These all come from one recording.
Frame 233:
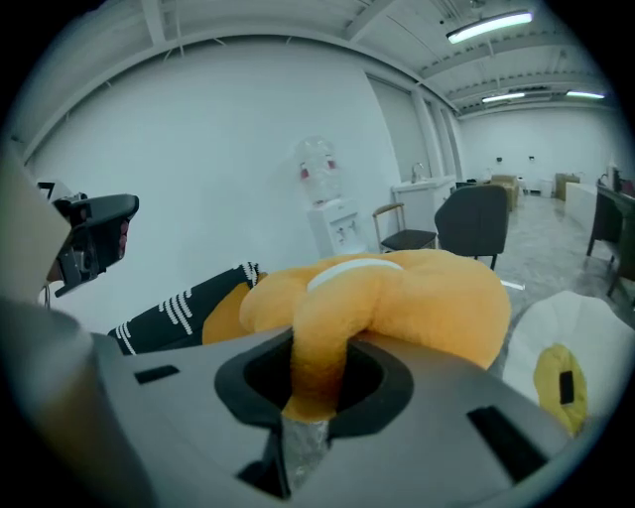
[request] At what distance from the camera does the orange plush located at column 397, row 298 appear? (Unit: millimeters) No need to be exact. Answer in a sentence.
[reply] In camera coordinates, the orange plush located at column 397, row 298 has a depth of 83mm.
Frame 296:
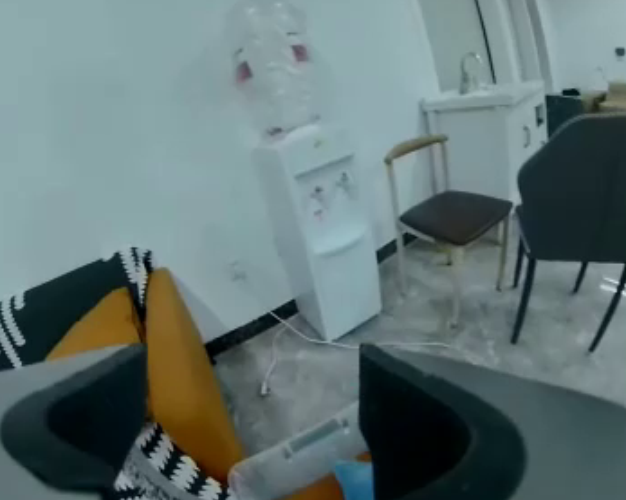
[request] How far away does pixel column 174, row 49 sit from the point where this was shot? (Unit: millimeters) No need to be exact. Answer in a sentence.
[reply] The range from the camera to pixel column 174, row 49 is 725mm.
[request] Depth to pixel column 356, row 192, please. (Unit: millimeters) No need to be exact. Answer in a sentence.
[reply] Seen from the camera, pixel column 356, row 192 lies at a depth of 975mm.
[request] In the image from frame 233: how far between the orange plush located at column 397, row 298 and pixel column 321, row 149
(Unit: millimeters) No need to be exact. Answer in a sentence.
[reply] The Euclidean distance from the orange plush located at column 397, row 298 to pixel column 321, row 149 measures 1067mm.
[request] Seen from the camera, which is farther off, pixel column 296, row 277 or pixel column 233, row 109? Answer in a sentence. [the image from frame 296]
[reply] Between pixel column 296, row 277 and pixel column 233, row 109, the object deeper in the scene is pixel column 296, row 277.
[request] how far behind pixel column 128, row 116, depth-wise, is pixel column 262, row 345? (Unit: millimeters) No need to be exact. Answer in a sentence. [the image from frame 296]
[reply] Pixel column 262, row 345 is farther from the camera than pixel column 128, row 116 by 516mm.
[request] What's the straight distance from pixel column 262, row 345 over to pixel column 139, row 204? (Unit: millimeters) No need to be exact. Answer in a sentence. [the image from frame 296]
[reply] The vector from pixel column 262, row 345 to pixel column 139, row 204 has a length of 822mm.
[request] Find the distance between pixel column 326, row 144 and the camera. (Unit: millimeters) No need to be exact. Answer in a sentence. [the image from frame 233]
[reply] The distance from the camera to pixel column 326, row 144 comes out to 879mm.
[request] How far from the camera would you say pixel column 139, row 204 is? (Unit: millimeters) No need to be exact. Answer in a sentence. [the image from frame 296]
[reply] The camera sees pixel column 139, row 204 at a depth of 828mm.
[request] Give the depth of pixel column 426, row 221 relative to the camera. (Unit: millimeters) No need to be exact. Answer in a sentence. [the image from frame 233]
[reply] The distance from the camera to pixel column 426, row 221 comes out to 1399mm.
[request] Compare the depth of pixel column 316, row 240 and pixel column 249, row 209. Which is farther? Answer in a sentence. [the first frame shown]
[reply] When pixel column 316, row 240 and pixel column 249, row 209 are compared by camera distance, the farther is pixel column 316, row 240.
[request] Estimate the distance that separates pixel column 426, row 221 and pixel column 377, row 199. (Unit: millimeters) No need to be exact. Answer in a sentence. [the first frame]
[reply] Measured point to point, pixel column 426, row 221 and pixel column 377, row 199 are 591mm apart.
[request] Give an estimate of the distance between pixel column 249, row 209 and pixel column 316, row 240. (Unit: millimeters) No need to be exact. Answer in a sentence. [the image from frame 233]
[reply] Going straight from pixel column 249, row 209 to pixel column 316, row 240 covers 565mm.
